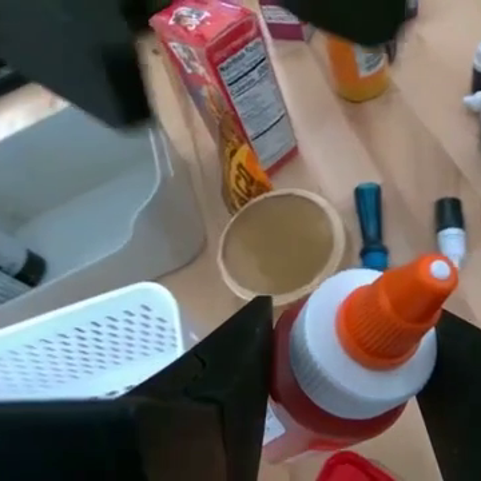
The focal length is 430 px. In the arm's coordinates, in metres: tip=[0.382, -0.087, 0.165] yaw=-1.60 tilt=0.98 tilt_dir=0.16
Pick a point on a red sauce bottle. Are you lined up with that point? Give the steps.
Red sauce bottle: at (354, 349)
Going straight down, the gripper lands at: (402, 439)
Gap right in the image ≈ 0.007 m, after correcting for the viewing angle (in raw pixels, the point is left of the landing spot)
Gap up in the image ≈ -0.019 m, after correcting for the viewing angle (in raw pixels, the point is above the landing spot)
Image right, in the arm's axes = (cos(yaw), sin(yaw)) = (cos(-1.60), sin(-1.60)) = (-0.029, -1.000)
Image up, in the arm's axes = (-sin(yaw), cos(yaw)) = (1.000, -0.029)
Move = gap right · image right + gap up · image up = 0.007 · (-0.029, -1.000) + (-0.019) · (1.000, -0.029) = (-0.019, -0.006) m
New position = tip + move = (0.382, -0.087) + (-0.019, -0.006) = (0.363, -0.093) m
Length of the move = √((-0.019)² + (-0.006)²) = 0.01992 m
Lined up (within 0.02 m)? 0.01992 < 0.02, so yes
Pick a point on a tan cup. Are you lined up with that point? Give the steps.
Tan cup: at (281, 246)
Going straight down, the gripper lands at: (402, 439)
Gap right in the image ≈ -0.036 m
Gap up in the image ≈ 0.065 m
Image right, in the arm's axes = (cos(yaw), sin(yaw)) = (cos(-1.60), sin(-1.60)) = (-0.029, -1.000)
Image up, in the arm's axes = (-sin(yaw), cos(yaw)) = (1.000, -0.029)
Move = gap right · image right + gap up · image up = -0.036 · (-0.029, -1.000) + 0.065 · (1.000, -0.029) = (0.066, 0.034) m
New position = tip + move = (0.382, -0.087) + (0.066, 0.034) = (0.448, -0.053) m
Length of the move = √(0.066² + 0.034²) = 0.074 m
Lined up (within 0.02 m)? 0.074 ≥ 0.02, so no
